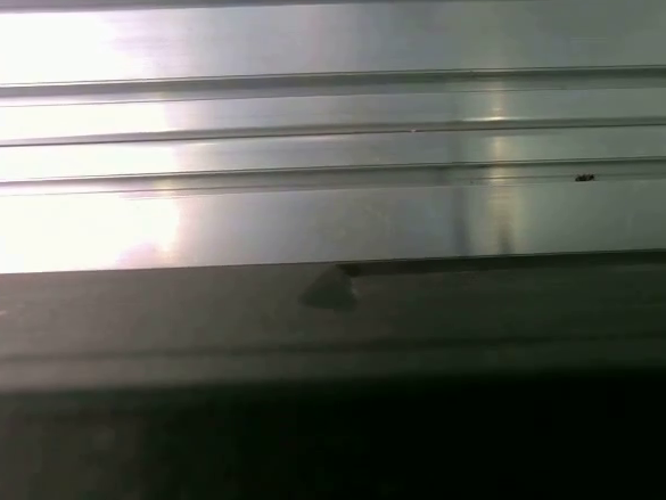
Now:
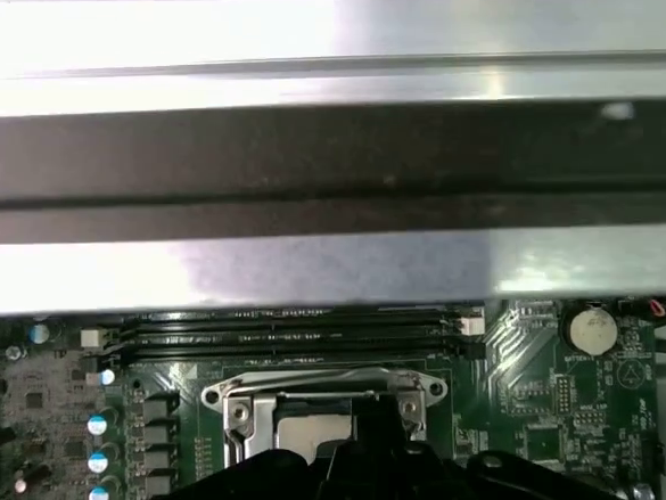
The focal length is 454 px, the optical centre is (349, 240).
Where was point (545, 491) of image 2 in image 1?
out of view
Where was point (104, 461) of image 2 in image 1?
out of view
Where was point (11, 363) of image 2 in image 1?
out of view
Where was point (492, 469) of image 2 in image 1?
out of view
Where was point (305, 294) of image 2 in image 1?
out of view
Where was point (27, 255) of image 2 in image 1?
out of view
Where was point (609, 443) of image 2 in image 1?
out of view
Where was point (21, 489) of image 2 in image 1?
out of view
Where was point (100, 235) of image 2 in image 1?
out of view
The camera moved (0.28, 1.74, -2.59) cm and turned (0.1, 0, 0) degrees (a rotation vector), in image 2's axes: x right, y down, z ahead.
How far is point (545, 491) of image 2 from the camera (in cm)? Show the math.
Same point in image 1: out of view, so can't triangulate
Depth ≈ 9.5 cm
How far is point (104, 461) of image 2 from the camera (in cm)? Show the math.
Same point in image 1: out of view, so can't triangulate
Depth ≈ 17.8 cm
